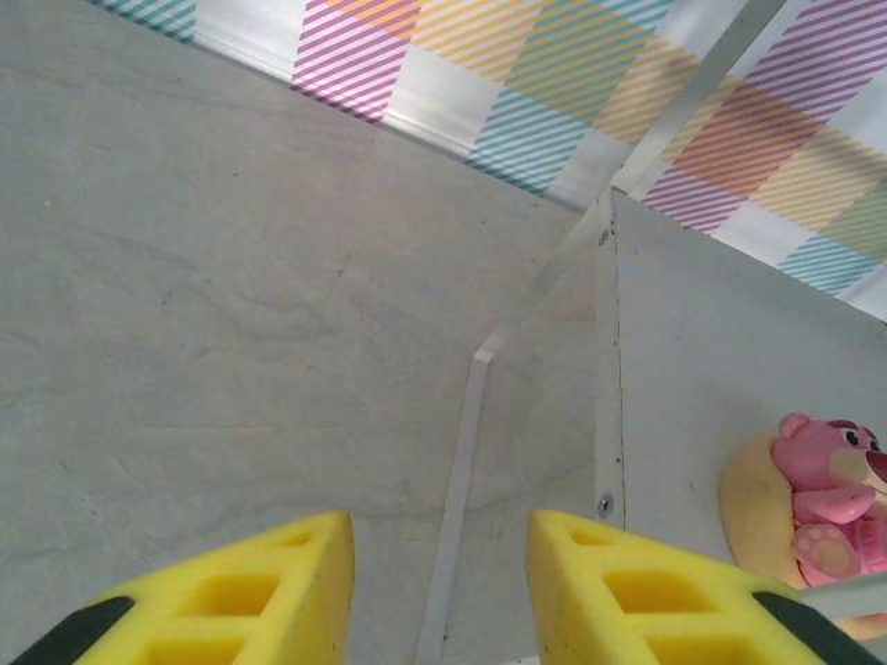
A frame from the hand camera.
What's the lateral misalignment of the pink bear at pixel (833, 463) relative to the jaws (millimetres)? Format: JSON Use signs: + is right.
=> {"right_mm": 113}
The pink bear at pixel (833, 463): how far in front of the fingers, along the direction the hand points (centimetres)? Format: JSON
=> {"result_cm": 5.4}
